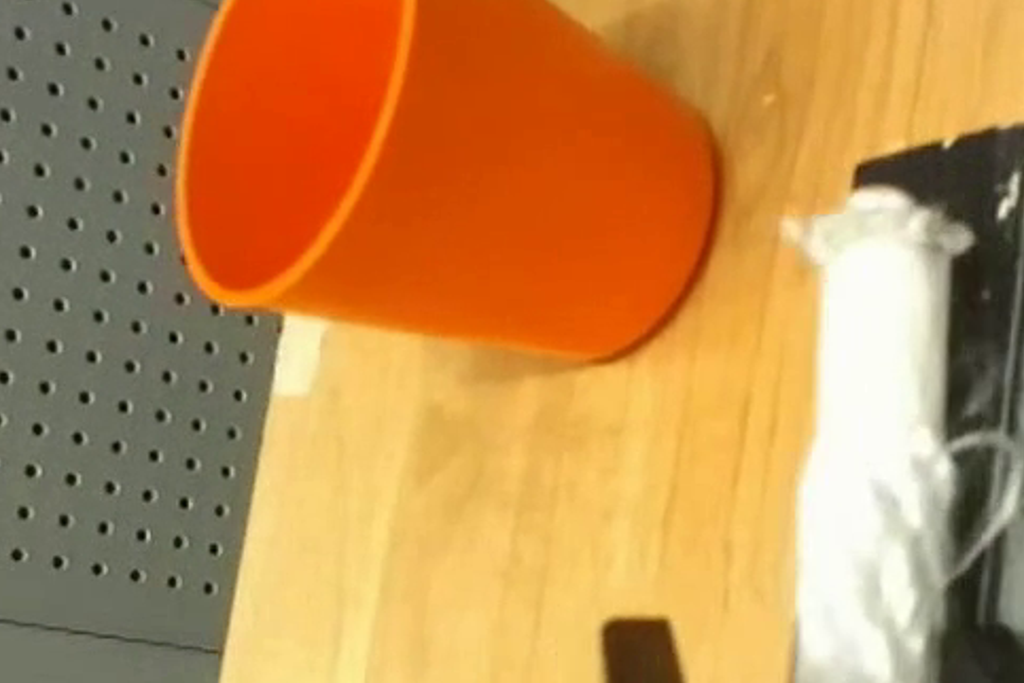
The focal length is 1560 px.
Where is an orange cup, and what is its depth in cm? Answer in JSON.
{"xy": [444, 183], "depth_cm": 25.7}
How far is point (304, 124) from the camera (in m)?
0.311
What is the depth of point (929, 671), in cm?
16.1
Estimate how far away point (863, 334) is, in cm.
17.3
